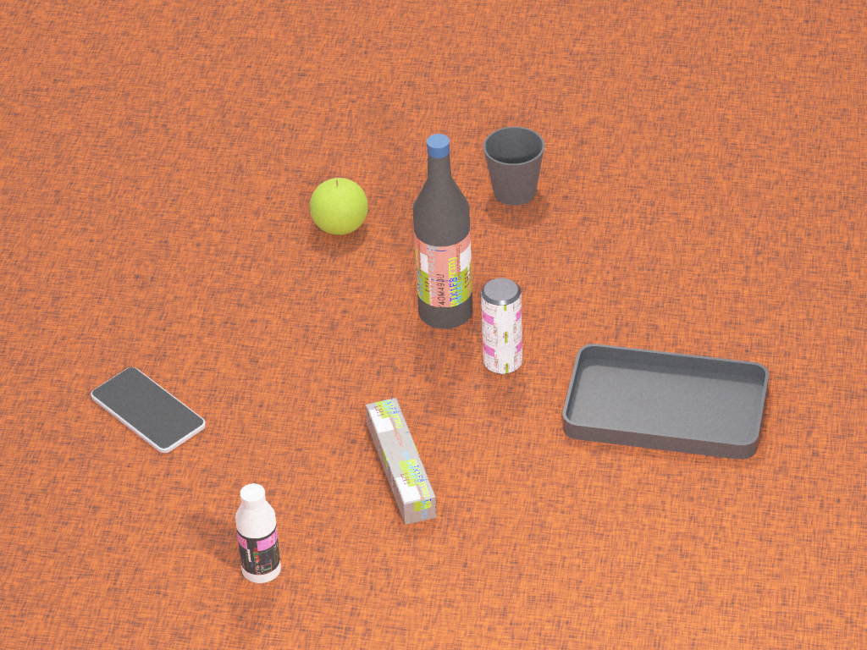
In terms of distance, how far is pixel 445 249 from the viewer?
3.607m

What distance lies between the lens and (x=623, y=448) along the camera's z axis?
11.562 ft

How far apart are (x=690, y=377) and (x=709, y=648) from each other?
474 millimetres

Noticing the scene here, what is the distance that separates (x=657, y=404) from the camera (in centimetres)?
357.7

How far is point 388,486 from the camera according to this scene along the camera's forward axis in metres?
3.489

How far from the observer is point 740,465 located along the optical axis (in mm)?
3494

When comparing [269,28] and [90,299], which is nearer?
[90,299]

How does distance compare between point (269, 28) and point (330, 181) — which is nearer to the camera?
point (330, 181)

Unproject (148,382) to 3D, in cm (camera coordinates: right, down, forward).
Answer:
(-38.5, 7.7, 363.7)

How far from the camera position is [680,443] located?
11.495 feet

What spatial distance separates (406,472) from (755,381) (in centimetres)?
50.3

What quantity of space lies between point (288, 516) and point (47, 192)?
0.767m

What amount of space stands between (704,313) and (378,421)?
0.503m

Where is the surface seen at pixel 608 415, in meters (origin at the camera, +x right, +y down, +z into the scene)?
(0.232, 0.121, 3.565)

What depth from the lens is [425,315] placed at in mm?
3704

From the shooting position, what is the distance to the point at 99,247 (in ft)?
12.659

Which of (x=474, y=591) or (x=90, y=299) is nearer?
(x=474, y=591)

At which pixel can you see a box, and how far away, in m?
[400, 461], 3.466 m

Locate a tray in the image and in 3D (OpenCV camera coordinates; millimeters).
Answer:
(666, 401), at (311, 102, 3581)
